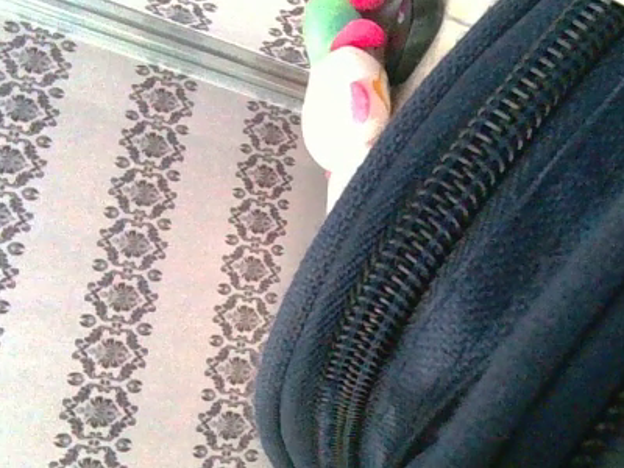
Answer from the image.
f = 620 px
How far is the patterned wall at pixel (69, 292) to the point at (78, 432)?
5.5 in
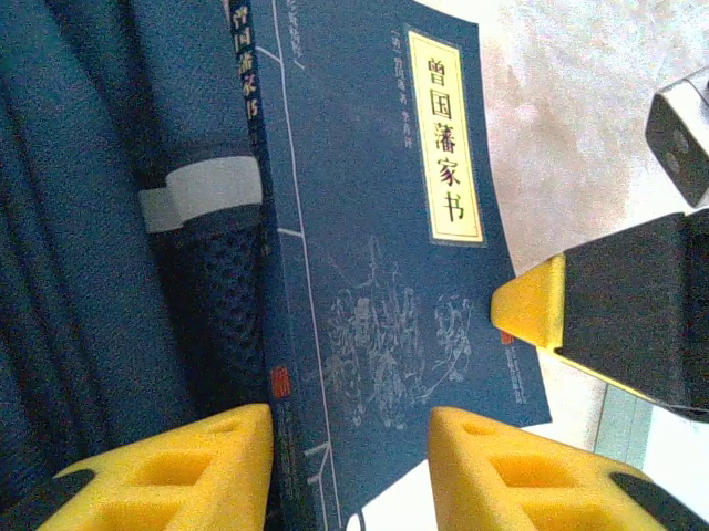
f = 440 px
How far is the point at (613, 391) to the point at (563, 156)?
5.1 in
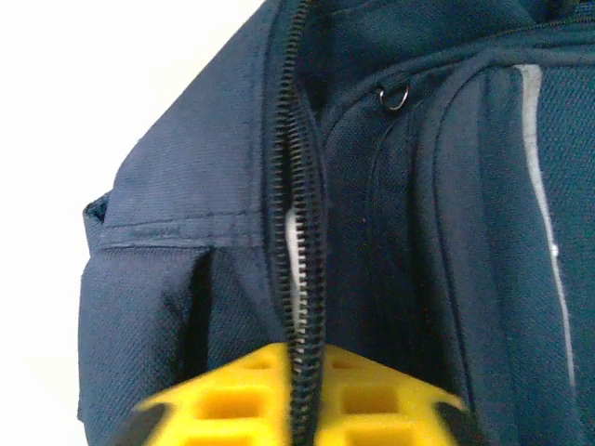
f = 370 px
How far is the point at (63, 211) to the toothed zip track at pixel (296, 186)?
3.8 in
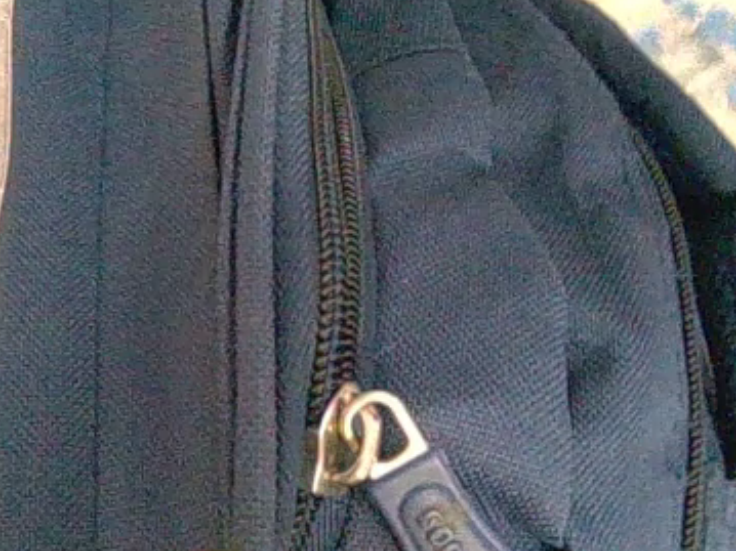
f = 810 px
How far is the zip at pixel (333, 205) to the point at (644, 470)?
2.4 in
